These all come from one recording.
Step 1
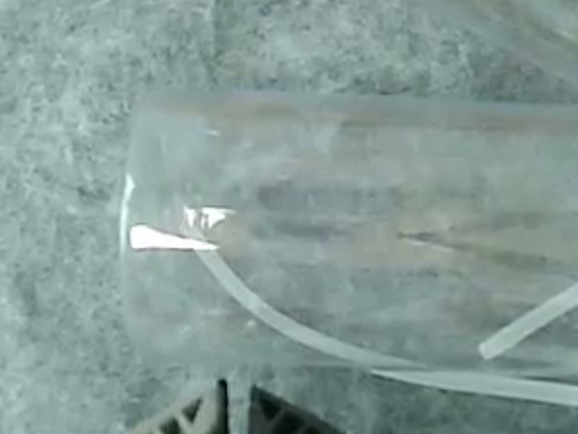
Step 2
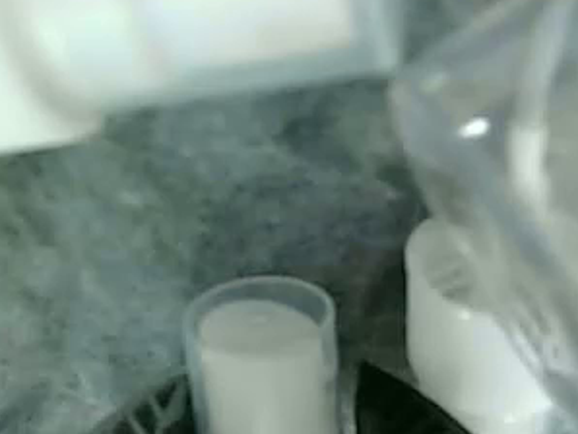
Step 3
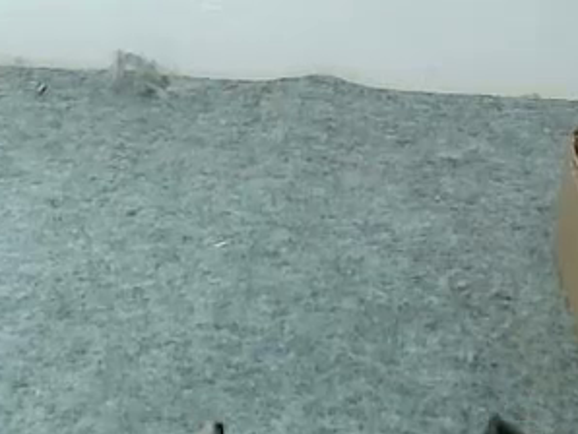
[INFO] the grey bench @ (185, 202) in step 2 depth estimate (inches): 4.2
